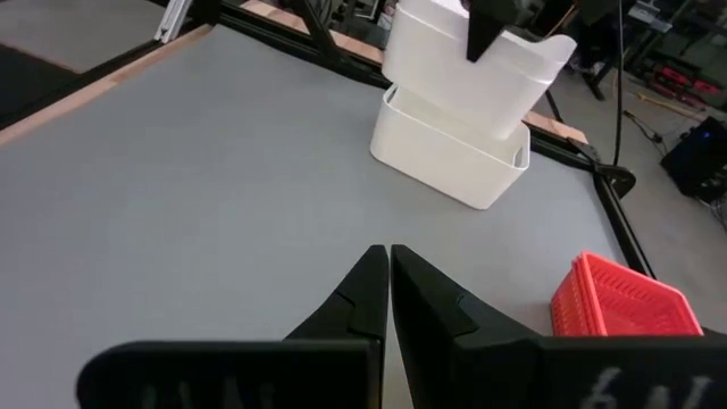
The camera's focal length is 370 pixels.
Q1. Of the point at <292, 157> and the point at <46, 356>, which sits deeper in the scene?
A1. the point at <292, 157>

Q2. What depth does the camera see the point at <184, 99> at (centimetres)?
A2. 46.1 cm

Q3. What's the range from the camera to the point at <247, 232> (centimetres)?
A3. 35.2 cm

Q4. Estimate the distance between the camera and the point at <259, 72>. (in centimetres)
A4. 56.1 cm

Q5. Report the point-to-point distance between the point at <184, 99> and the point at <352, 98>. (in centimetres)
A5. 24.5 cm

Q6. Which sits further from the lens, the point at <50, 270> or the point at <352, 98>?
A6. the point at <352, 98>

